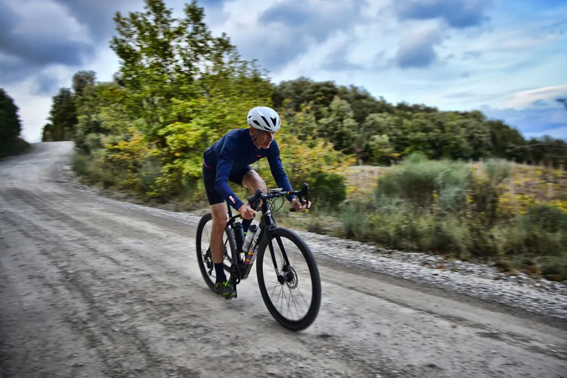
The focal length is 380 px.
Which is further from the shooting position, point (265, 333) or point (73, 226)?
point (73, 226)

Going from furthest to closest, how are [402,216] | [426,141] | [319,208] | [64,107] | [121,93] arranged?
1. [64,107]
2. [426,141]
3. [121,93]
4. [319,208]
5. [402,216]

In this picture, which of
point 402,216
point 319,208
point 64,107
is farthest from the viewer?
point 64,107

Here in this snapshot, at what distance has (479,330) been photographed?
3.62 metres

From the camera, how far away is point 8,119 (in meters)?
31.5

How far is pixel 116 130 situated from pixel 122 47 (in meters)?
3.34

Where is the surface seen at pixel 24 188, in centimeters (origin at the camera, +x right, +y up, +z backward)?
(-994, 2, -1480)

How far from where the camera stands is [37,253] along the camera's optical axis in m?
6.06

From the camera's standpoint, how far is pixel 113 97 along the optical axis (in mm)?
13101

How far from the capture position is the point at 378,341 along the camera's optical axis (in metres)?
3.34

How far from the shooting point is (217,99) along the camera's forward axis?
12.0 metres

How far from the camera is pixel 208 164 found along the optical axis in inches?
167

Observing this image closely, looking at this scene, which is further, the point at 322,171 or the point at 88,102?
the point at 88,102

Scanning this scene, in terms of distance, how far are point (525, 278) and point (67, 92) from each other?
64.2 meters

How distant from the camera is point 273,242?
3686mm

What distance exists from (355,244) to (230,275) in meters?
3.63

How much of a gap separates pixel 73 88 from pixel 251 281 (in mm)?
60097

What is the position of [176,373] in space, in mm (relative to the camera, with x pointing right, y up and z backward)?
(-798, -1370, -2853)

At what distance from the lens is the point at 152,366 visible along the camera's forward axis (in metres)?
2.94

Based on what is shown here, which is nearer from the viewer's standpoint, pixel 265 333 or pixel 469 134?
pixel 265 333

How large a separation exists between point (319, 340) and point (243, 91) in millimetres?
10317

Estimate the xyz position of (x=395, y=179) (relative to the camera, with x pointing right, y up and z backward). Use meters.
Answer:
(3.08, 0.27, -10.47)

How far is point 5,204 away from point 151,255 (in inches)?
303
